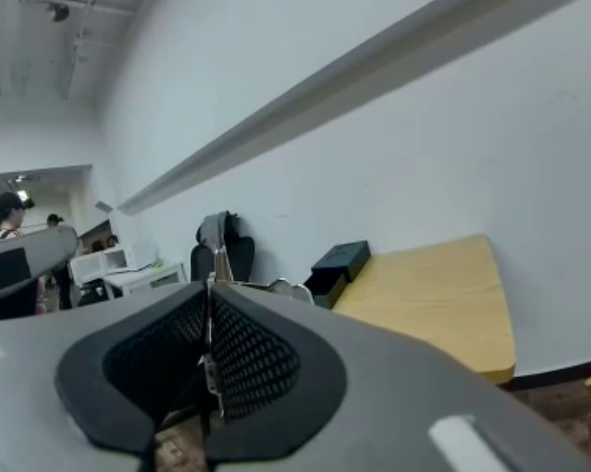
Give the depth of the point at (x=265, y=153) relative to the camera. Report lengths in mm.
Answer: 1218
Hey, which is nearer the camera, the point at (x=35, y=197) or the container at (x=340, y=261)?
Answer: container at (x=340, y=261)
Depth-wise, which is further back, the point at (x=307, y=164) or the point at (x=424, y=105)?
Answer: point at (x=307, y=164)
